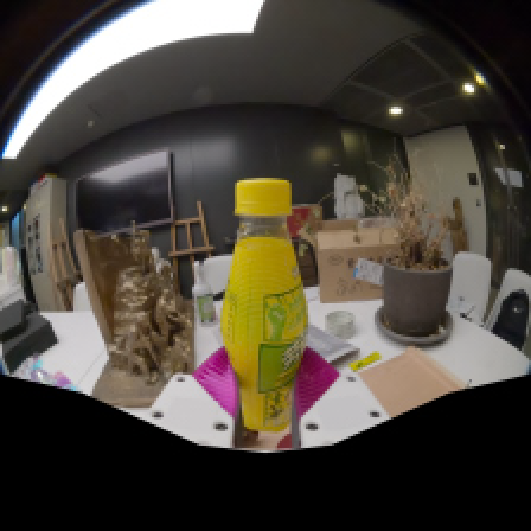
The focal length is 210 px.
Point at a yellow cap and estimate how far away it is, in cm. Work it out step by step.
Position in the image: (252, 195)
Edges: (235, 196), (290, 196)
Size in the image = 290 - 235 = 55 px
True size: about 2.7 cm
Distance from the camera = focal length * true size / size in the image = 210 * 2.7 / 55 = 10.3 cm
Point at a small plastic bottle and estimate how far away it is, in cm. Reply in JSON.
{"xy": [202, 292], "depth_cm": 66.5}
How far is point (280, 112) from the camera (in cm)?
221.4
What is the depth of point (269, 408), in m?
0.119
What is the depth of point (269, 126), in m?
2.224
